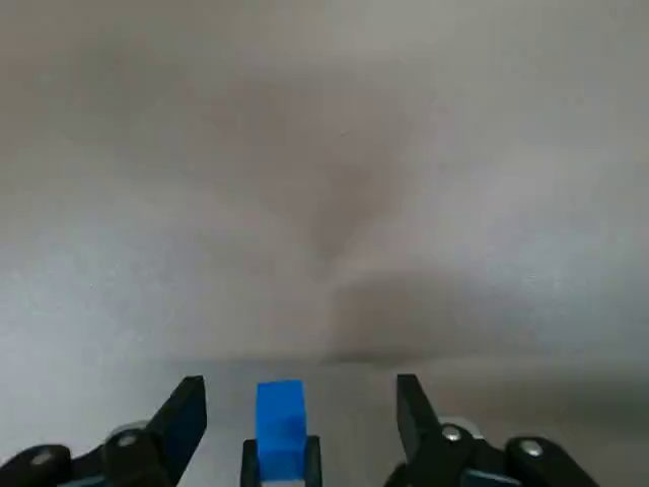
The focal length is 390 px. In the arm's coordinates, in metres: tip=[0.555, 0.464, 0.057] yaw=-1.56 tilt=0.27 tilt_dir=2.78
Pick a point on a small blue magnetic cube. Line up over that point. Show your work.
Small blue magnetic cube: pixel (280, 421)
Going straight down, the gripper lands at: (319, 316)
Offset right in the image ≈ -0.009 m
Offset up in the image ≈ -0.013 m
Image right, in the arm's axes = (cos(yaw), sin(yaw)) = (cos(-1.56), sin(-1.56)) = (0.011, -1.000)
Image up, in the arm's axes = (-sin(yaw), cos(yaw)) = (1.000, 0.011)
Move = offset right * image right + offset up * image up = -0.009 * (0.011, -1.000) + (-0.013) * (1.000, 0.011) = (-0.013, 0.009) m
Target = tip + move = (0.555, 0.464) + (-0.013, 0.009) = (0.542, 0.473) m
Length of the move = sqrt((-0.013)^2 + 0.009^2) = 0.016 m
Lined up to begin with (within 0.02 m)? 0.016 < 0.02, so yes
